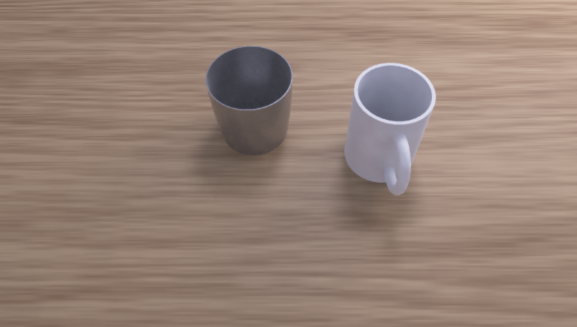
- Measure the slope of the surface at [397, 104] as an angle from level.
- 90 degrees
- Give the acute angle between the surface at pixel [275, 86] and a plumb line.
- 5 degrees
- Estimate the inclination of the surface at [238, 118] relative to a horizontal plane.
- 88 degrees
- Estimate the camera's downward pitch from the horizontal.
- 57 degrees
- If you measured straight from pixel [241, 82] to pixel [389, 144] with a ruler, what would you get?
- 17 centimeters
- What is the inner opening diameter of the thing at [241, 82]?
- 8 centimeters
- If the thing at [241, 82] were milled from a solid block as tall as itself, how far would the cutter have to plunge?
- 7 centimeters
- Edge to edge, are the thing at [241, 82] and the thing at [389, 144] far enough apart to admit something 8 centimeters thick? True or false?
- false
